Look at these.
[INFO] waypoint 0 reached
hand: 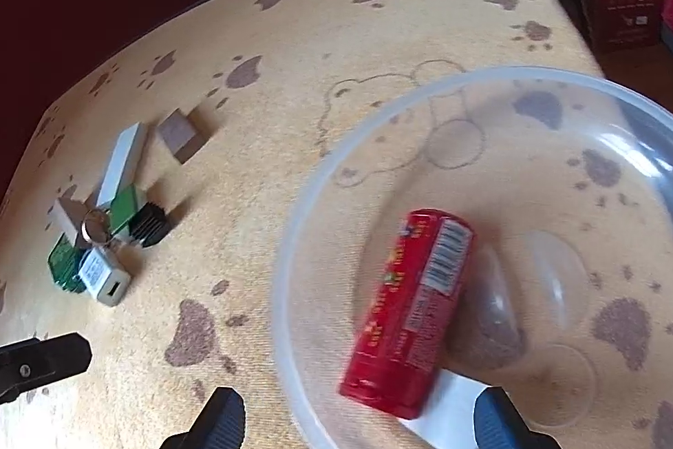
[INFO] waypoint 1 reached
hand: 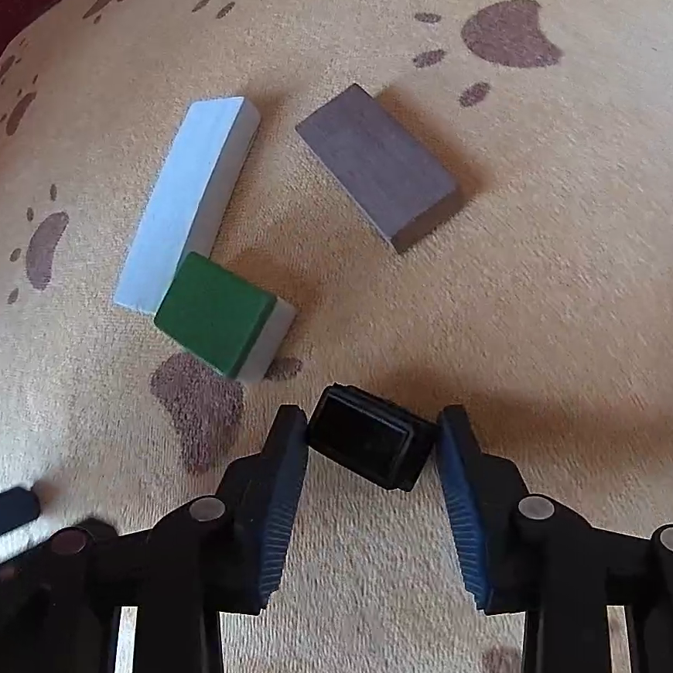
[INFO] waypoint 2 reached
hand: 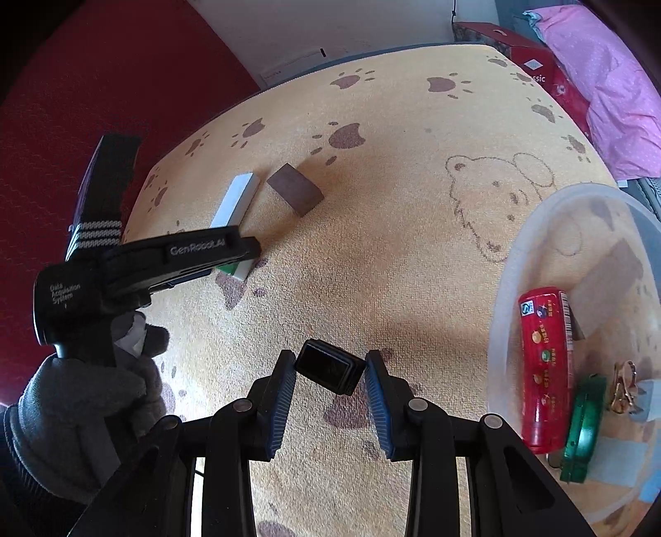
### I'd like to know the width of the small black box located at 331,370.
2.0 cm

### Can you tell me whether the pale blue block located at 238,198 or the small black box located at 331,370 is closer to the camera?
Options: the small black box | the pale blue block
the small black box

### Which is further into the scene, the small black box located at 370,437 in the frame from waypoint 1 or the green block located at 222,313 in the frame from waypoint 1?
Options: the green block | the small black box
the green block

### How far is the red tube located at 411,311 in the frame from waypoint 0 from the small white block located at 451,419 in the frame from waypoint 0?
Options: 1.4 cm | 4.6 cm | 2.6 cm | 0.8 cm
4.6 cm

